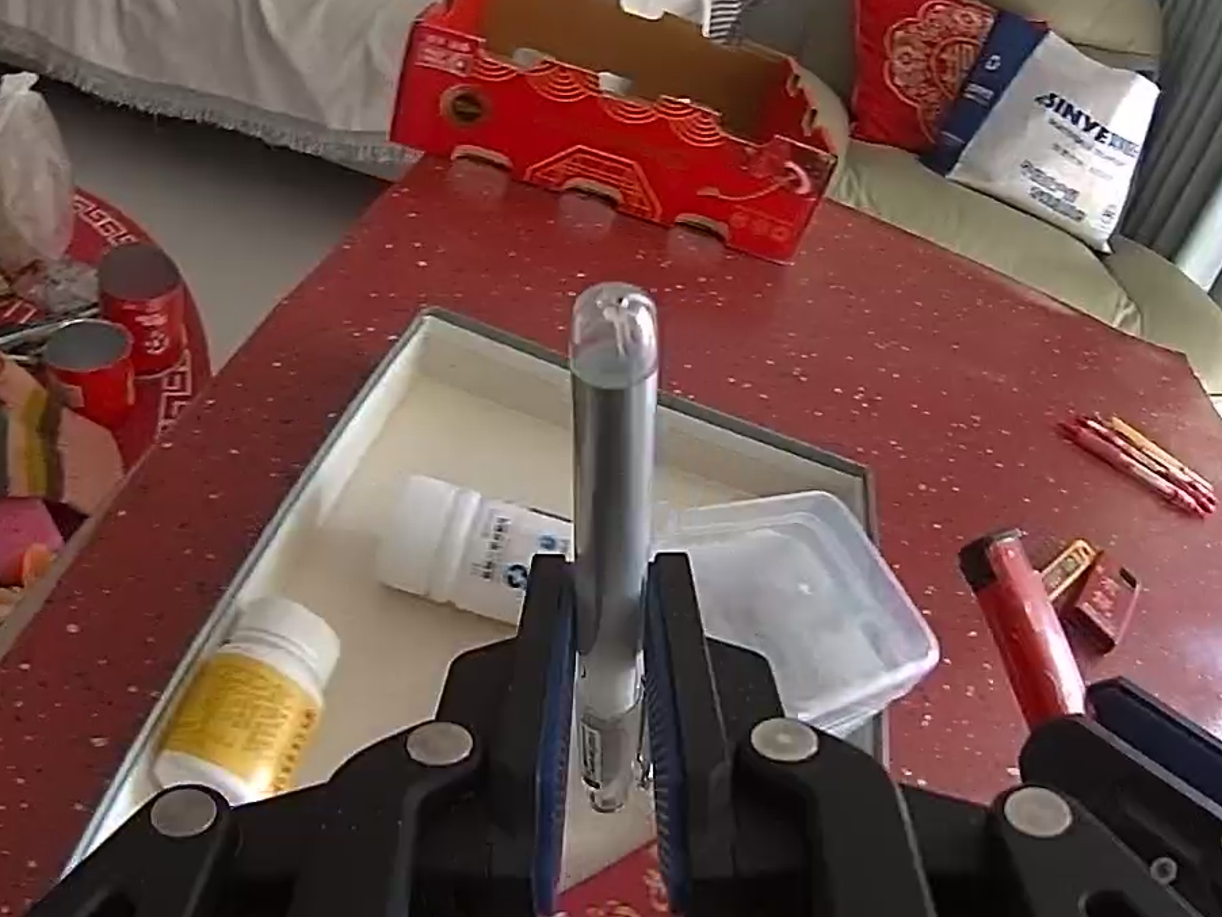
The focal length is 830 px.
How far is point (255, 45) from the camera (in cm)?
117.1
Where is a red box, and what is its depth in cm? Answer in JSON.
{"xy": [703, 134], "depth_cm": 51.7}
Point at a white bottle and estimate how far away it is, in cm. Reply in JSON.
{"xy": [462, 550], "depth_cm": 25.1}
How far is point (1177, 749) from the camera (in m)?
0.124
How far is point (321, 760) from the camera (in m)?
0.214
